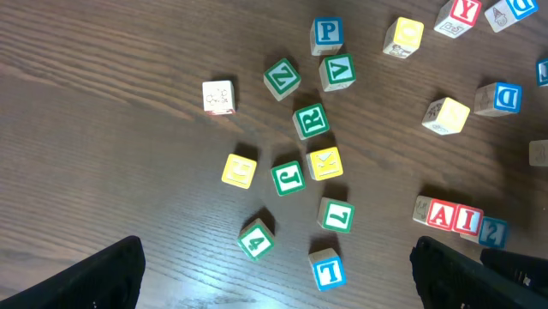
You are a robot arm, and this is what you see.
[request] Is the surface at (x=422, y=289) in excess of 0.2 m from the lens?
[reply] Nope.
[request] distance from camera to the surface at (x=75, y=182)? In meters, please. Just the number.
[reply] 0.312
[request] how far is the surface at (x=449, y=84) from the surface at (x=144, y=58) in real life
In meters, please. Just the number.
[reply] 0.362
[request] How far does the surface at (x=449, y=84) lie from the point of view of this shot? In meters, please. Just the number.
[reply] 0.331
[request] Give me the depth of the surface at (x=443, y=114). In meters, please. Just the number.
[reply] 0.298
